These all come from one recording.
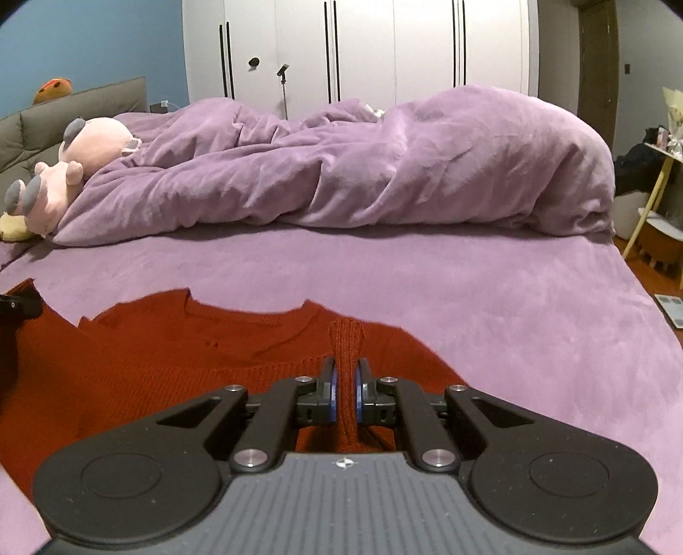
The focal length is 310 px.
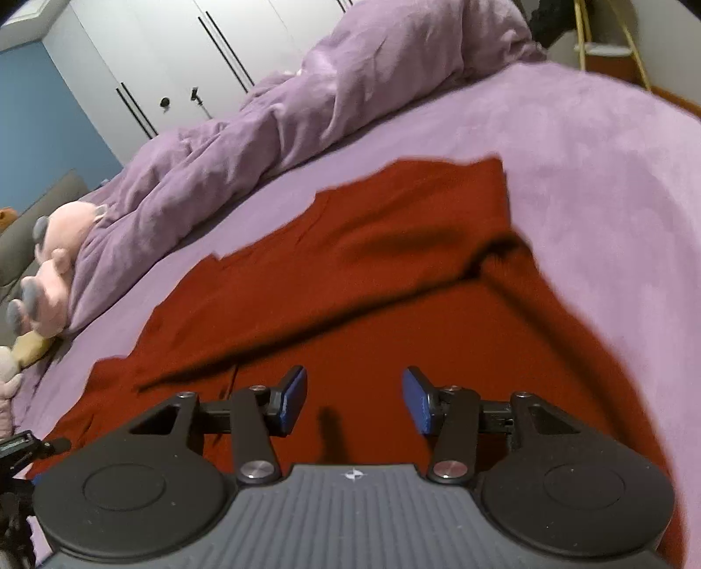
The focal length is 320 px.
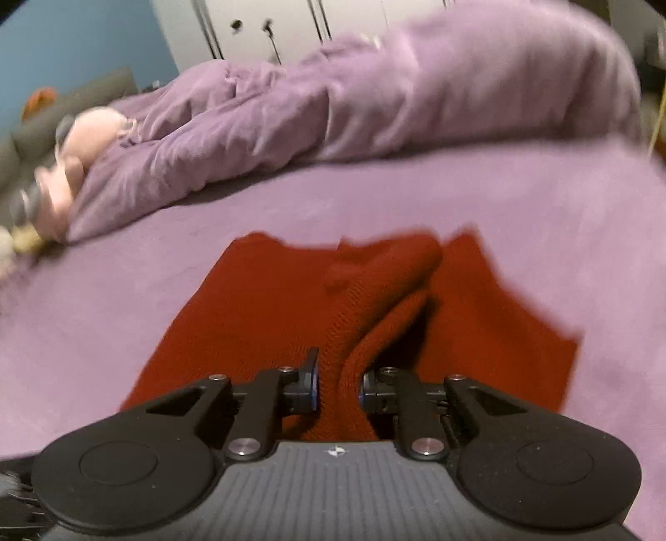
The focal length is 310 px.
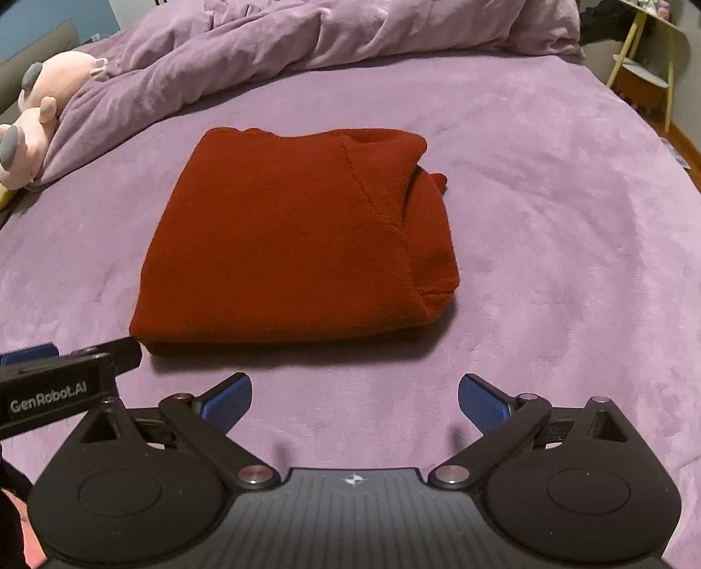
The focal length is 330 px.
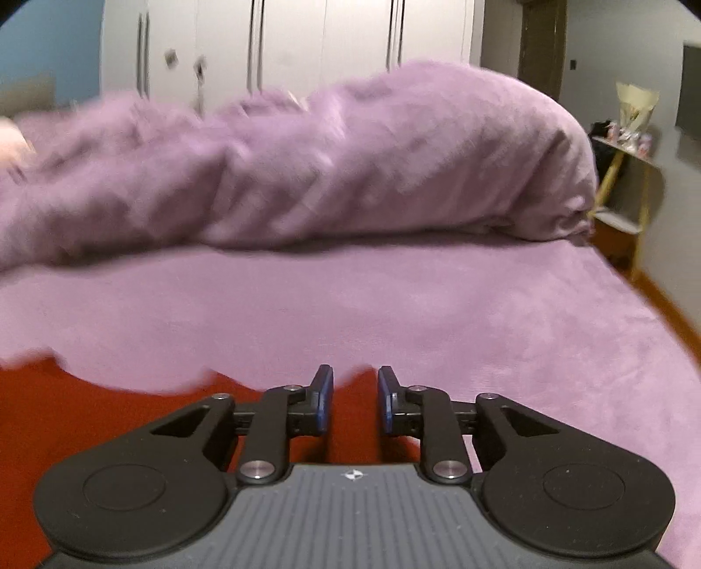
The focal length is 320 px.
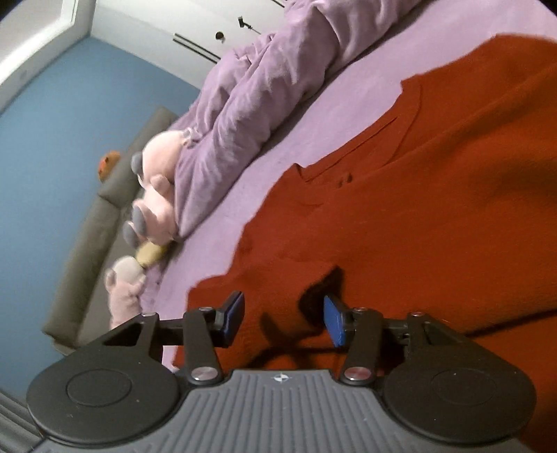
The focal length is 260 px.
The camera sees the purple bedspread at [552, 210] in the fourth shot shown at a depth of 26.5 centimetres.
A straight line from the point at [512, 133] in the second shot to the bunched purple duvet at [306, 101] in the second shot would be 35.9 centimetres long.
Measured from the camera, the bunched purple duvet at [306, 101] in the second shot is 49.3 centimetres away.
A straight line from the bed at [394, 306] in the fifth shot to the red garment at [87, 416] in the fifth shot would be 27.1 centimetres long.
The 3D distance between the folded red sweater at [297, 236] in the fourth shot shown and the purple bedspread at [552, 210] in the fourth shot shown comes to 23.0 centimetres.
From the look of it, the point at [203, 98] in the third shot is 58.8 centimetres from the camera.
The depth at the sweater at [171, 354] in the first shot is 29.1 centimetres.
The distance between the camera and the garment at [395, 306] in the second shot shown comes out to 20.3 centimetres.
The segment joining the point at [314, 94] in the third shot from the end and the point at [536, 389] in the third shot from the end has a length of 49.5 centimetres.
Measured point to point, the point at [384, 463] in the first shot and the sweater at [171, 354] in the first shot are 30.3 centimetres apart.
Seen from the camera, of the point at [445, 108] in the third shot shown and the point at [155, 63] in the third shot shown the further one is the point at [155, 63] in the third shot shown.
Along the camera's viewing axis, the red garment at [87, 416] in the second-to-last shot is 16.3 centimetres out.
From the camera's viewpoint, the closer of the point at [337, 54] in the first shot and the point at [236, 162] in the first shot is the point at [236, 162] in the first shot.
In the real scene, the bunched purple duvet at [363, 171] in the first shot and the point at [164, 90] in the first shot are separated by 227.9 centimetres, point to point.
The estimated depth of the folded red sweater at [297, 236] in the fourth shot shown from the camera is 21.9 centimetres.
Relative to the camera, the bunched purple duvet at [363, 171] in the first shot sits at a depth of 47.8 centimetres.
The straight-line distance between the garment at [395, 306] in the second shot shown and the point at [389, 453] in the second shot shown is 9.3 centimetres.
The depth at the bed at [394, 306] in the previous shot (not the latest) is 29.1 centimetres.
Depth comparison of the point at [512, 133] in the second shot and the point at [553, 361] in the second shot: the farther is the point at [512, 133] in the second shot.
